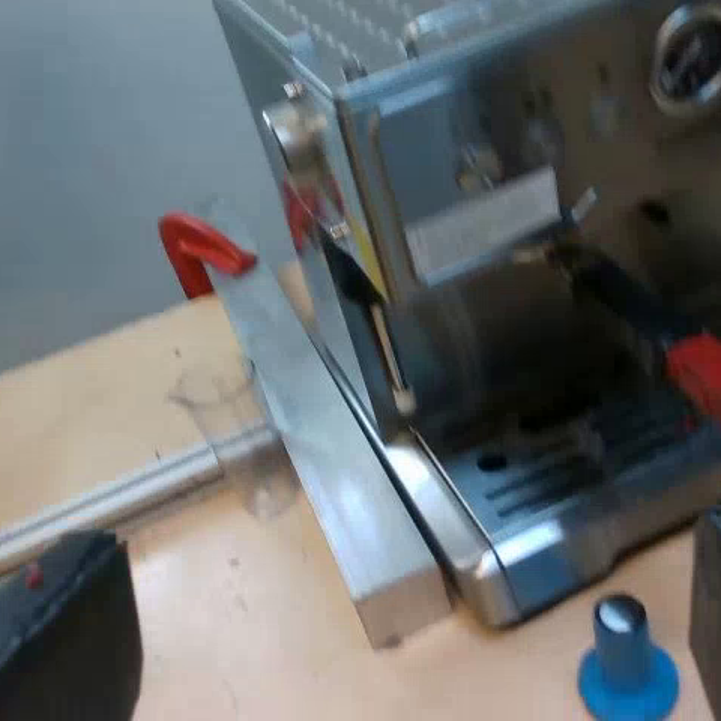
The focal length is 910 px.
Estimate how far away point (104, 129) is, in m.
1.03
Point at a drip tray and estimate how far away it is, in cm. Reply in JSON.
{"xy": [576, 481], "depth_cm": 51.9}
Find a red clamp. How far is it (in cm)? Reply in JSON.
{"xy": [200, 248], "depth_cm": 81.4}
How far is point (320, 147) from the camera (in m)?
0.40
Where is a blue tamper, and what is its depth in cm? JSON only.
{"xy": [625, 661], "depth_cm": 43.8}
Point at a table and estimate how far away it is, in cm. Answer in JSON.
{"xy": [80, 436], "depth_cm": 74.5}
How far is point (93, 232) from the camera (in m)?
1.08
